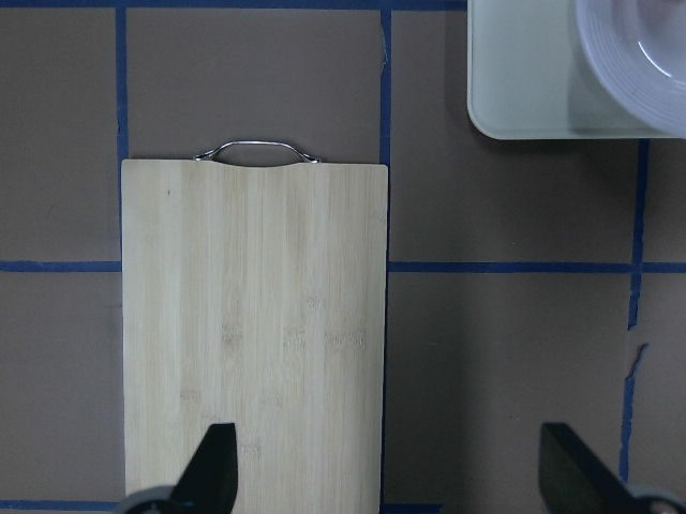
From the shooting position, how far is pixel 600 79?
453mm

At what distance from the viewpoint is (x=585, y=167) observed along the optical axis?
461 mm

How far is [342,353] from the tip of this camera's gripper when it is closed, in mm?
310

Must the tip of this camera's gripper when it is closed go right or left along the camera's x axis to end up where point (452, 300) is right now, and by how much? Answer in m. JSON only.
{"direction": "right", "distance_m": 0.088}

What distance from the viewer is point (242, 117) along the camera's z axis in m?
0.460

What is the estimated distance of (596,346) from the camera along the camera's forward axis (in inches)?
18.57

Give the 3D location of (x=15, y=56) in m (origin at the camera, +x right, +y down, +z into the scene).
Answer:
(-0.308, -0.185, 0.456)

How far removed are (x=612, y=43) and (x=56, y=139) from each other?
0.521 m

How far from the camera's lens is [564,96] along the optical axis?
45.4 centimetres

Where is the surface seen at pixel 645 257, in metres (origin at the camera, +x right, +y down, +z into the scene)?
(0.280, 0.001, 0.464)

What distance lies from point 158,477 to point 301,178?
317 millimetres

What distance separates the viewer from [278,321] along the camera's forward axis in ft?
1.524

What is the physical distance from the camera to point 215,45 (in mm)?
456

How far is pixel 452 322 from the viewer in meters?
0.473

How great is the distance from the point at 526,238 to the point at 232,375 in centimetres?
30.6

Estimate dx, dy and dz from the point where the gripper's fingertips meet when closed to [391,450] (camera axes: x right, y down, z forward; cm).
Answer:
(3.1, 13.1, 32.3)

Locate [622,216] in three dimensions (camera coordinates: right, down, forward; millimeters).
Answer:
(256, -37, 463)

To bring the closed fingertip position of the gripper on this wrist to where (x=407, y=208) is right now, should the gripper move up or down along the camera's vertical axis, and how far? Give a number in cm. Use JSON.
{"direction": "up", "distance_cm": 10.4}

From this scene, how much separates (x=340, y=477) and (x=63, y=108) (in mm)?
435

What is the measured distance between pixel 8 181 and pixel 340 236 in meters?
0.317

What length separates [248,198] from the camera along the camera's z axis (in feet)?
1.503

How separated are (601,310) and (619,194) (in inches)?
4.32
